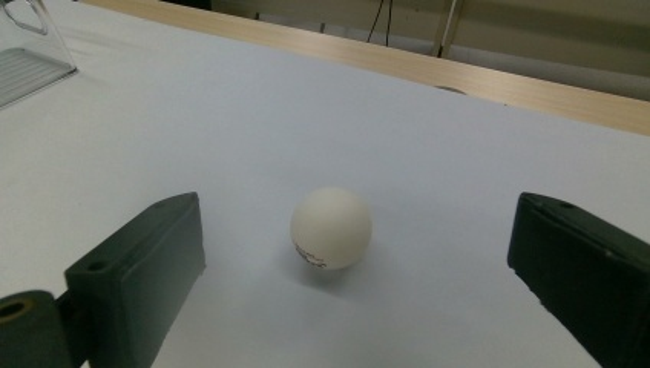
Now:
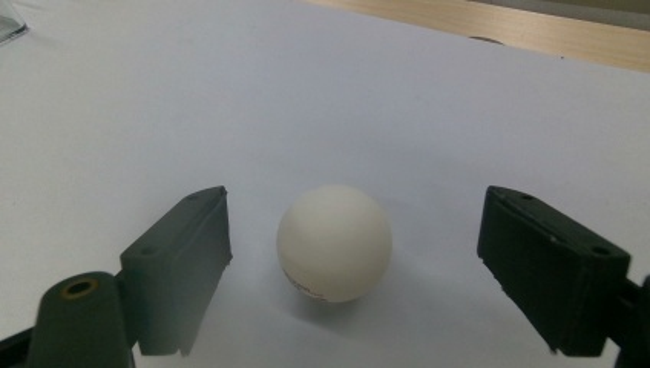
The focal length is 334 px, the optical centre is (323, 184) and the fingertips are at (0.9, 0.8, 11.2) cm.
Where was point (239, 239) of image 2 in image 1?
[255, 231]
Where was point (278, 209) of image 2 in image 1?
[284, 207]
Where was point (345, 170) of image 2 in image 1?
[338, 184]
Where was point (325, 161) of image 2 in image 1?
[322, 177]
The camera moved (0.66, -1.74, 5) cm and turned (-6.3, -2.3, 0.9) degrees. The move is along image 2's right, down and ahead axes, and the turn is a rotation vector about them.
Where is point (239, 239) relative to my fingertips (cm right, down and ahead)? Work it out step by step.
Same point in image 1: (255, 231)
Lens distortion: small
With the camera's turn undone = (255, 231) rotated by (6.3, 2.3, -0.9) degrees = (270, 195)
Disparity in y = 195 - 239 = -44 px
Pixels from centre = 195 - 184 = 11 px
Depth = (focal length × move down - pixels from centre × move ahead) / disparity = (334 × (-1.74) - 11 × 5) / (-44) = (-581.16 - 55) / (-44) = -636.16 / (-44) = 14.5 cm
Right of the camera = (x - centre x) × depth / focal length = (239 - 323) × 14.5 / 334 = -3.6 cm
Down from the camera = (y - centre y) × depth / focal length = (239 - 184) × 14.5 / 334 = 2.4 cm
Offset = (right, down, depth) - fingertips = (-3.6, 2.4, 14.5) - (0.9, 0.8, 11.2) = (-4.5, 1.6, 3.3) cm
Between the fingers? no
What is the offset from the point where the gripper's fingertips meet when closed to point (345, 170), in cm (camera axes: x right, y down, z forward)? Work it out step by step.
Same point in image 1: (338, 184)
Lens distortion: small
With the camera's turn undone = (338, 184) rotated by (6.3, 2.3, -0.9) degrees = (351, 147)
Disparity in y = 147 - 170 = -23 px
Pixels from centre = 147 - 184 = -37 px
Depth = (focal length × move down - pixels from centre × move ahead) / disparity = (334 × (-1.74) - (-37) × 5) / (-23) = (-581.16 - (-185)) / (-23) = -396.16 / (-23) = 17.2 cm
Right of the camera = (x - centre x) × depth / focal length = (345 - 323) × 17.2 / 334 = 1.1 cm
Down from the camera = (y - centre y) × depth / focal length = (170 - 184) × 17.2 / 334 = -0.7 cm
Offset = (right, down, depth) - fingertips = (1.1, -0.7, 17.2) - (0.9, 0.8, 11.2) = (0.2, -1.5, 6.0) cm
Between the fingers? no
